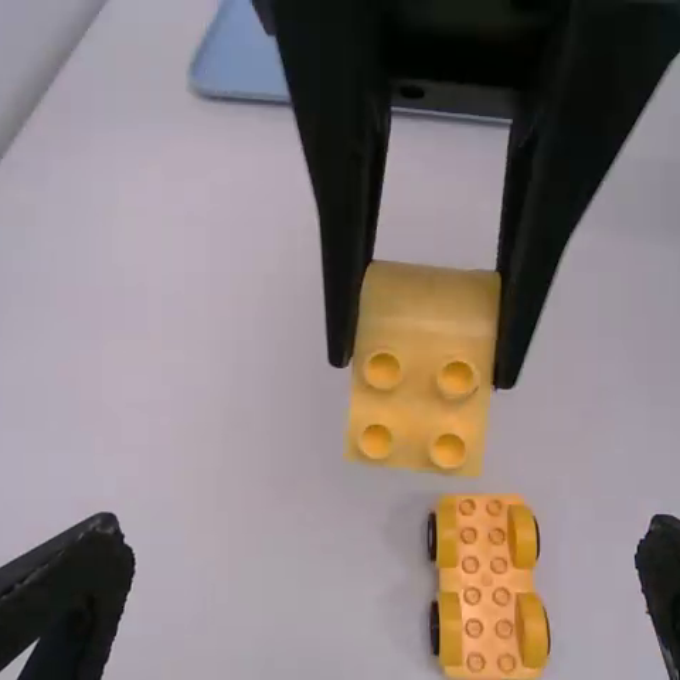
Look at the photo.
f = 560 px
The z-distance from the camera to the yellow block located at column 427, row 332 is 123 mm.
Pointing the fingers straight at the yellow block located at column 427, row 332 calls for a shift of 10 mm to the right and 21 mm up.
